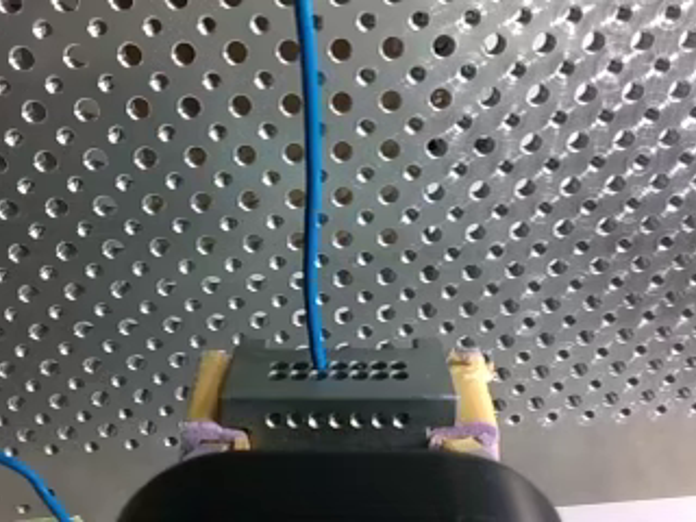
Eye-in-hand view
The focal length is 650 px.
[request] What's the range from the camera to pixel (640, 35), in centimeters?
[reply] ~26.8 centimeters
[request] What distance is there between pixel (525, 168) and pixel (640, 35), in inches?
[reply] ~2.6 inches
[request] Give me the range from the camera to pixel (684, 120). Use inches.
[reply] ~11.1 inches
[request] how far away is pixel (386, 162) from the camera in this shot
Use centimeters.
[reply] ~27.5 centimeters
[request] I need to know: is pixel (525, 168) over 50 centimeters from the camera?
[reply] nope
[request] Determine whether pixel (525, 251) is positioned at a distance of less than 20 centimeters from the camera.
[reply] nope
